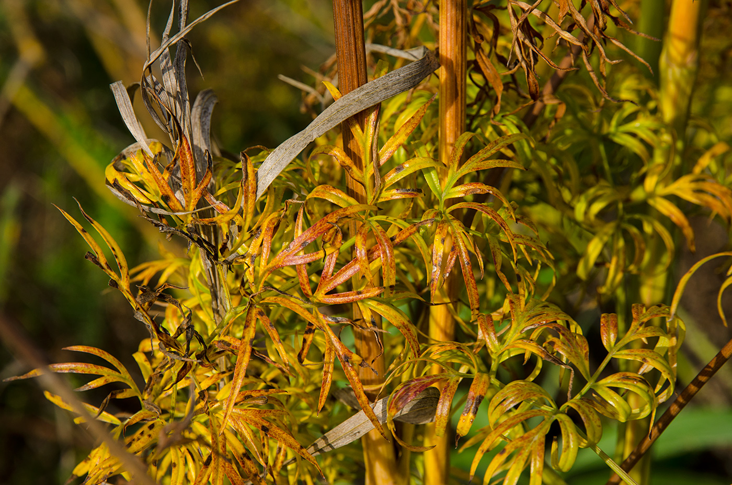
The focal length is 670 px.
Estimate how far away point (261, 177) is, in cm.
36.1
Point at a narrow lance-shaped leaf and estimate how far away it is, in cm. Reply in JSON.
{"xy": [241, 362], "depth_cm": 33.0}
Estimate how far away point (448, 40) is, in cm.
37.7
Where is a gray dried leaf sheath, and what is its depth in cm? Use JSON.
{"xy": [349, 109], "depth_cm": 35.2}
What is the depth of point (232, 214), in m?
0.358
